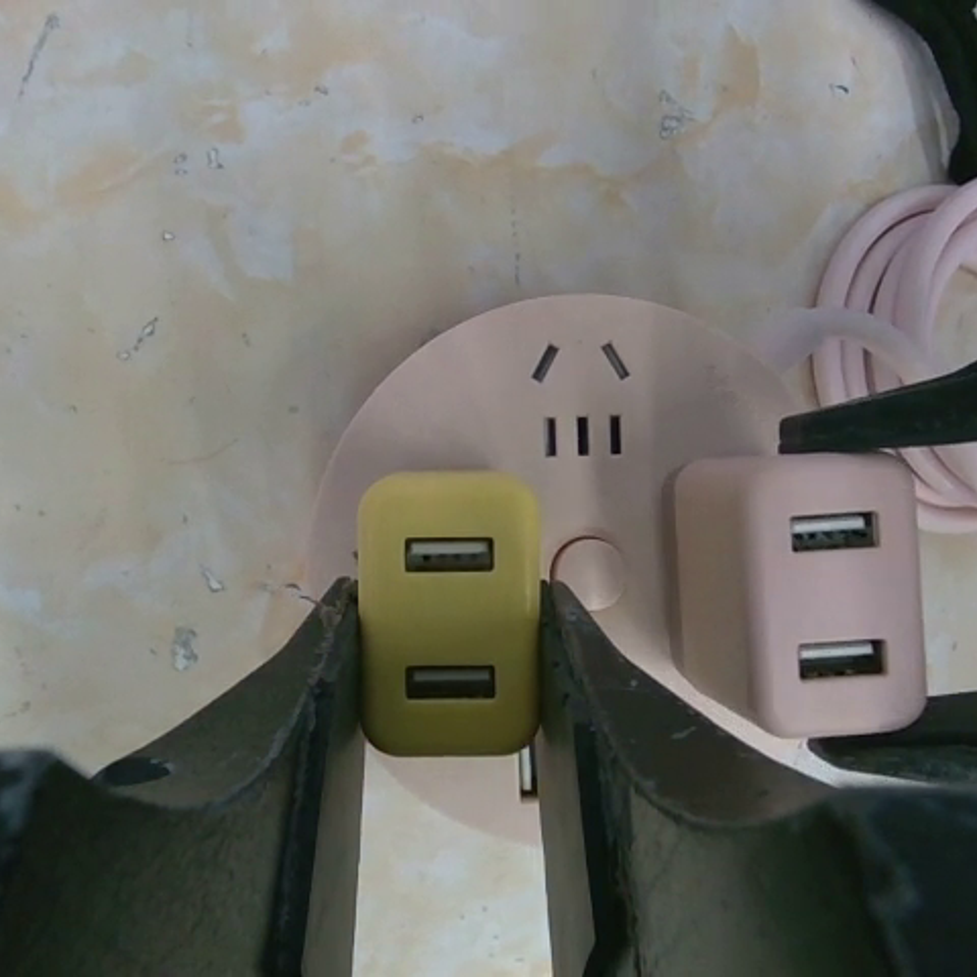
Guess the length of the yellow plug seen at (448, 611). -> 3.9 centimeters
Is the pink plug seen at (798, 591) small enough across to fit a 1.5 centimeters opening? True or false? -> false
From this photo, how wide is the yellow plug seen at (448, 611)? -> 2.5 centimeters
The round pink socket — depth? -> 16.6 centimeters
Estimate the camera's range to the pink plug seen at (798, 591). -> 12.2 centimeters
